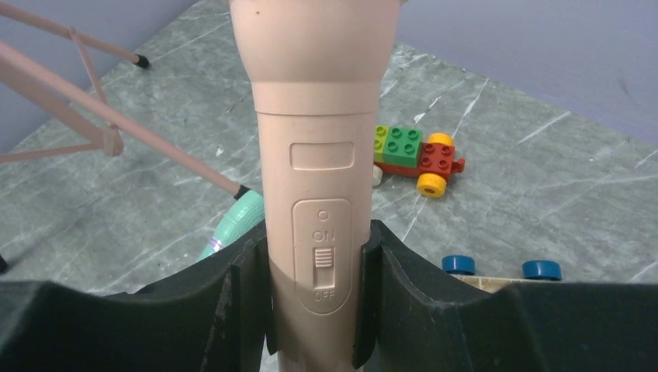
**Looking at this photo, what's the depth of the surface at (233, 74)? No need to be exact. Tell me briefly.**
Roughly 50 cm from the viewpoint.

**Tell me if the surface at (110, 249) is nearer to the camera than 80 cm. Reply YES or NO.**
YES

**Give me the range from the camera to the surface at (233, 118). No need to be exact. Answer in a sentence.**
The camera is 46 cm from the surface at (233, 118).

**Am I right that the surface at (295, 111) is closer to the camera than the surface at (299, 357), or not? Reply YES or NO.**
YES

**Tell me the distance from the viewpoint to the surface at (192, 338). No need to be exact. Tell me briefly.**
Looks like 6 cm.

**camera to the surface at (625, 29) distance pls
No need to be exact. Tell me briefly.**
Approximately 27 cm.

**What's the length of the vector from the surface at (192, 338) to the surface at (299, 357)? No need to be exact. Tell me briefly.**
Best guess: 6 cm.

